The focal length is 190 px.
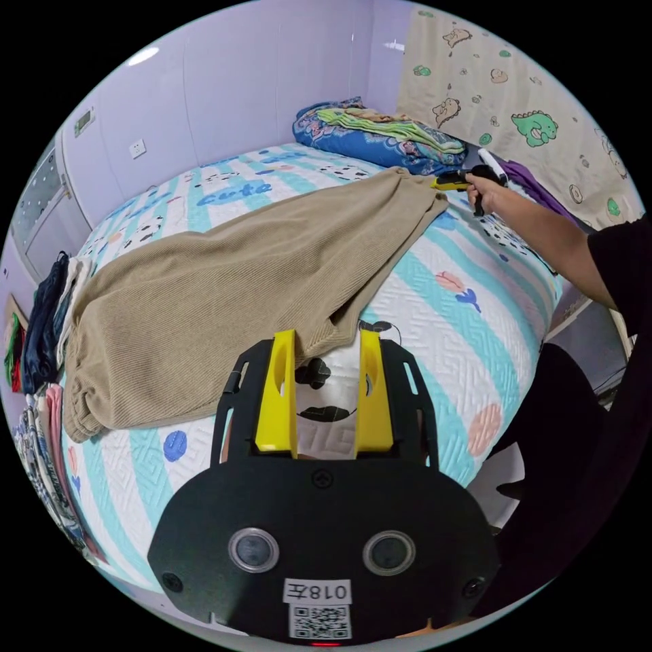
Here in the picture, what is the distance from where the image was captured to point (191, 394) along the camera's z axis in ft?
0.56

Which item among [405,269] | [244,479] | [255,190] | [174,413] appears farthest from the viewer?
[255,190]

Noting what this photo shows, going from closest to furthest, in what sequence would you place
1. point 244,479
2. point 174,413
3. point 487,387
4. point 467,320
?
point 244,479 → point 174,413 → point 487,387 → point 467,320

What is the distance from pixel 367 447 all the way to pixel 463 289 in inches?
12.54

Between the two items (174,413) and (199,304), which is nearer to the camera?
(174,413)

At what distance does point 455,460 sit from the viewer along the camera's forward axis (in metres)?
0.15

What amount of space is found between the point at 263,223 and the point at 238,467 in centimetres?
35.7

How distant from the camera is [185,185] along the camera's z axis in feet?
1.95

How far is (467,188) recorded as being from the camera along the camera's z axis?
13.88 inches

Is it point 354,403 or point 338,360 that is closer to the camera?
point 354,403

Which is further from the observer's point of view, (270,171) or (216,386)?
(270,171)

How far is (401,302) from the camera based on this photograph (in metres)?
0.25

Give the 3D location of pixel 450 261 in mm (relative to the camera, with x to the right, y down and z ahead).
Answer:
(237, -135, 310)

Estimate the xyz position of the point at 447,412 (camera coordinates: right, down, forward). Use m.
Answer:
(0.133, 0.089, 0.175)

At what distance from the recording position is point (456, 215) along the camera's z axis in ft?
1.49

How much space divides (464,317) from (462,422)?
5.86 inches

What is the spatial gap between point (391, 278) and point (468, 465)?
27.0 centimetres

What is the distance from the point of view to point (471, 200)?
1.160ft

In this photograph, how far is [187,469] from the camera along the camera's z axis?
0.13m

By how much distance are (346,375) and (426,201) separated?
0.54 metres

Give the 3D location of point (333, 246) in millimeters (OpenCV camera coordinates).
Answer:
(9, -135, 286)

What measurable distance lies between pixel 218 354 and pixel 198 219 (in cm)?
42.6

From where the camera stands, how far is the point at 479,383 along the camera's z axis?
189 mm
